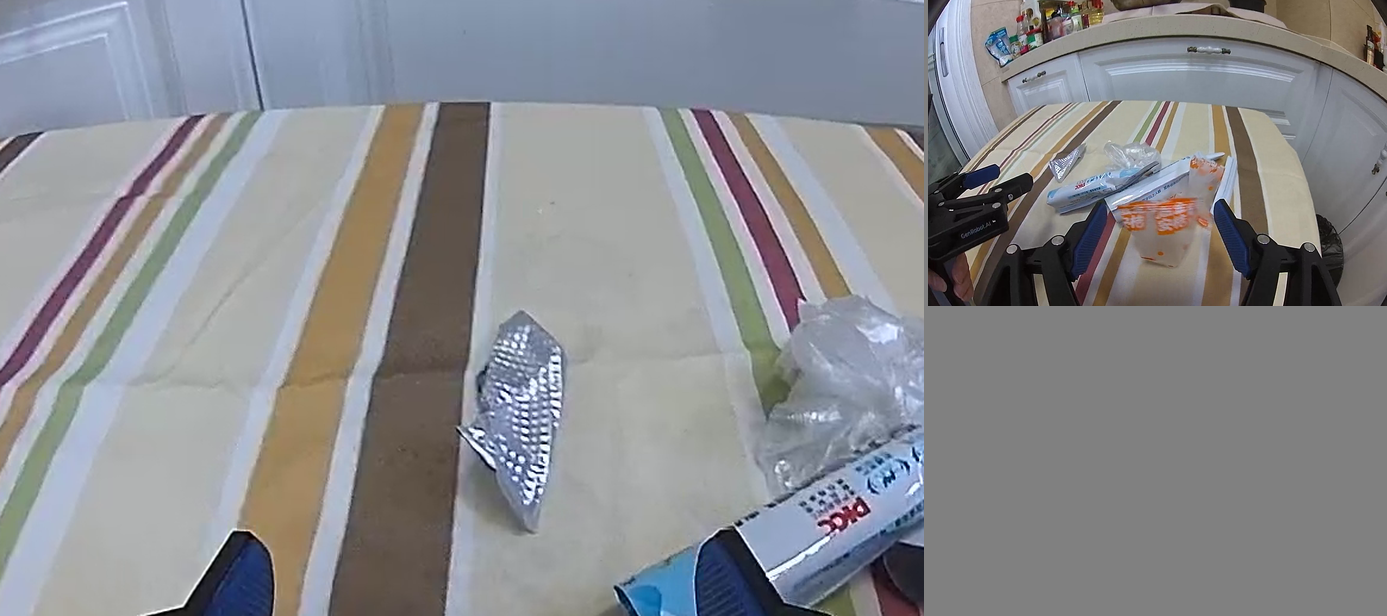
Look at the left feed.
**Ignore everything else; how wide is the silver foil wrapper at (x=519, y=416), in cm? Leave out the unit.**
2.5

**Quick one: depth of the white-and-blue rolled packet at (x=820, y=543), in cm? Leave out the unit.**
15.0

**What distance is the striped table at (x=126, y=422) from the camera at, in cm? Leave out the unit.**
23.0

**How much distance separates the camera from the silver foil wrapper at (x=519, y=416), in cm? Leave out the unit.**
21.0

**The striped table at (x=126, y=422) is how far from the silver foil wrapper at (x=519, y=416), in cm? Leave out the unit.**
13.5

